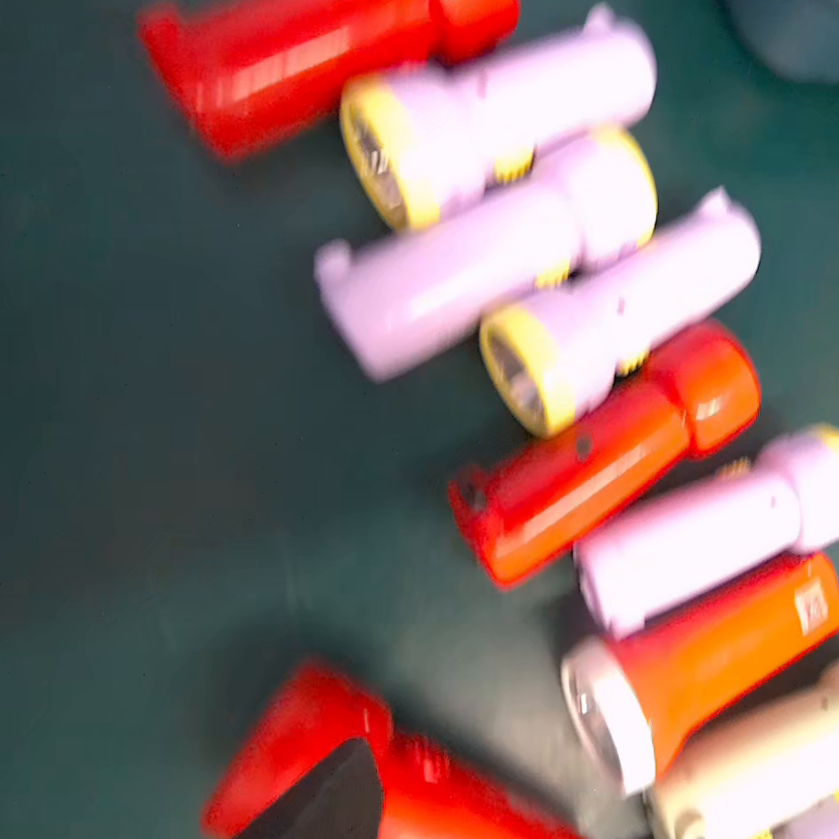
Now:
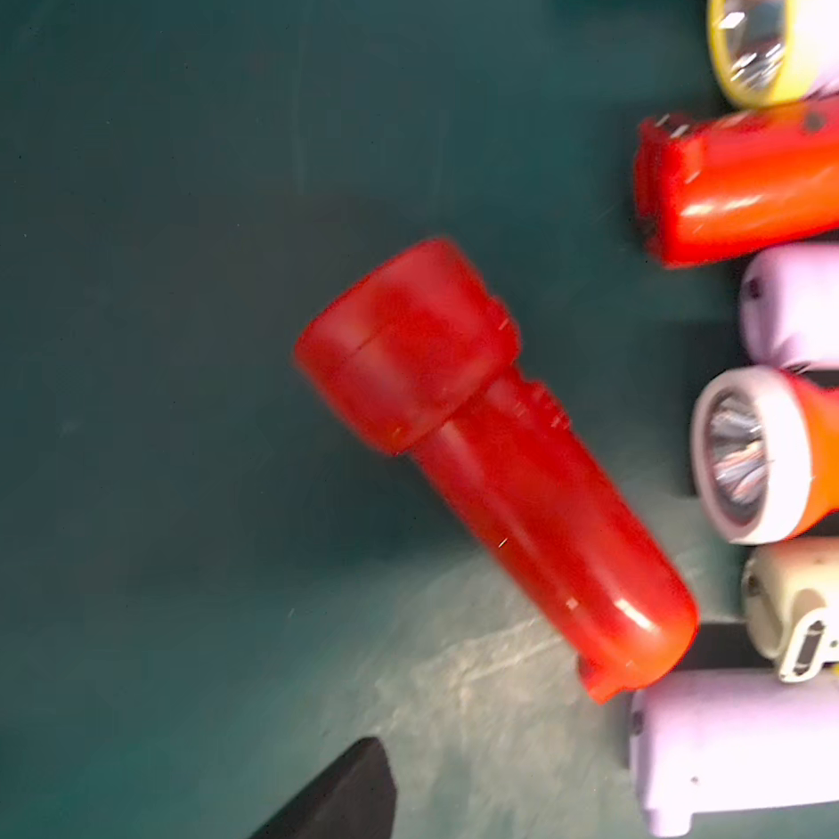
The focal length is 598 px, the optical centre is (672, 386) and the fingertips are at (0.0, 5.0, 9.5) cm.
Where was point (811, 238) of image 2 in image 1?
[612, 515]
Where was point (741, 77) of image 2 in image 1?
[524, 412]
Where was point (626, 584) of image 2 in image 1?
out of view
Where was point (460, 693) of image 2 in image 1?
out of view
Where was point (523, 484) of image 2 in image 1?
out of view
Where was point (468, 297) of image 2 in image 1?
[344, 708]
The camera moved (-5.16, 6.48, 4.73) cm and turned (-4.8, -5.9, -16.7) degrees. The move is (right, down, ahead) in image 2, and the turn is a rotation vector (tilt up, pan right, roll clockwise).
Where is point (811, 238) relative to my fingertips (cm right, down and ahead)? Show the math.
Same point in image 1: (612, 515)
Lens distortion: small, but non-square pixels can throw off triangulation
Depth by eye ≈ 20.1 cm
Right of the camera ≈ 4.7 cm
Down from the camera ≈ -4.7 cm
From the fingertips = (right, down, depth) - fingertips = (4.7, -4.7, 20.1) - (0.0, 5.0, 9.5) = (4.7, -9.7, 10.6) cm
Between the fingers? no
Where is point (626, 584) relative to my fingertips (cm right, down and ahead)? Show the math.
Same point in image 1: out of view, so can't triangulate
Depth by eye ≈ 15.3 cm
Right of the camera ≈ -1.2 cm
Down from the camera ≈ 4.7 cm
From the fingertips = (right, down, depth) - fingertips = (-1.2, 4.7, 15.3) - (0.0, 5.0, 9.5) = (-1.2, -0.3, 5.8) cm
Between the fingers? no
